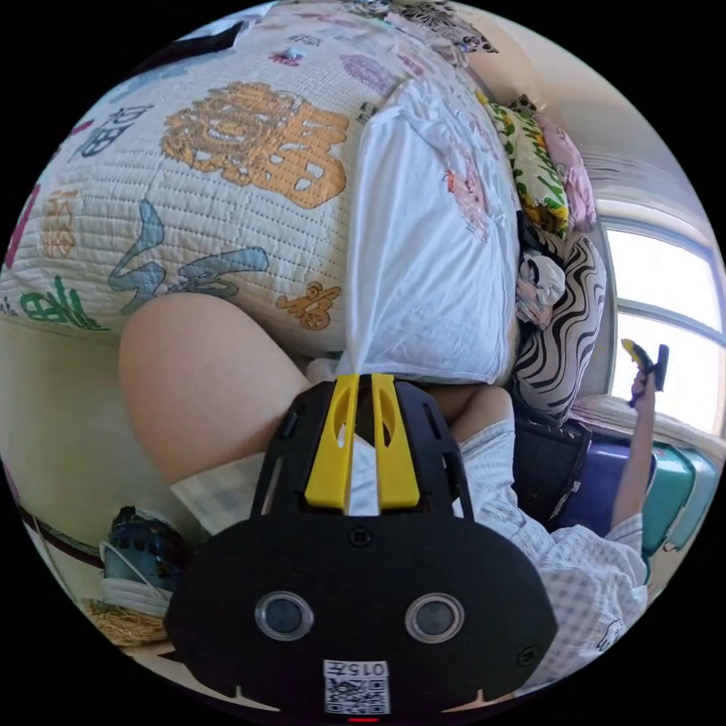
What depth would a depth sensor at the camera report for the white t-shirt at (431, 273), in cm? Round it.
26 centimetres

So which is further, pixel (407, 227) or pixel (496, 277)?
pixel (496, 277)

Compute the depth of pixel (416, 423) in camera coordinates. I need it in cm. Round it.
9 centimetres

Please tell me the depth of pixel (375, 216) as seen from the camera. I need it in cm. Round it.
19 centimetres

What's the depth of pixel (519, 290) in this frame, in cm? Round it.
60 centimetres

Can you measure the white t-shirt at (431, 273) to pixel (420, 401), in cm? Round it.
22 centimetres

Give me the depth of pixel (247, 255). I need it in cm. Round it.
13 centimetres

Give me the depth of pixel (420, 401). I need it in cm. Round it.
10 centimetres

